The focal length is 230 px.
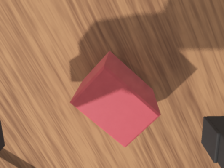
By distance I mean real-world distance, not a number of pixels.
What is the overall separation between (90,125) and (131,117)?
6.2 centimetres

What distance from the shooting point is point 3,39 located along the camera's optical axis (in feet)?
0.555

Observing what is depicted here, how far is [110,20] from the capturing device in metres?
0.160

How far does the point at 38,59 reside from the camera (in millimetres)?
172

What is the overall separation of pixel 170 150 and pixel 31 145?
11.5 centimetres

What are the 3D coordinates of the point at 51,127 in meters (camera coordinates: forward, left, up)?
(0.190, 0.049, -0.035)

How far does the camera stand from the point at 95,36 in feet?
0.540

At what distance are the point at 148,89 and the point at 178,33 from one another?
0.146 feet

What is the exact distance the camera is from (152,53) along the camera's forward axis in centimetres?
16.6

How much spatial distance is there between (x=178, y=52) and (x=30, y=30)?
0.347 ft

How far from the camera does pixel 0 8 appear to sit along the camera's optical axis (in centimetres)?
16.2

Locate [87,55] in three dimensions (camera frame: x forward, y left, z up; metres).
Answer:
(0.169, 0.018, 0.021)

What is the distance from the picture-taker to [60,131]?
0.191 metres

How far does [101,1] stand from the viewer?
0.157 metres

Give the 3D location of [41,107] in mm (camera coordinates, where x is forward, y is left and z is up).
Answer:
(185, 55, -19)

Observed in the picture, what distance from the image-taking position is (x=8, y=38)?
6.64 inches
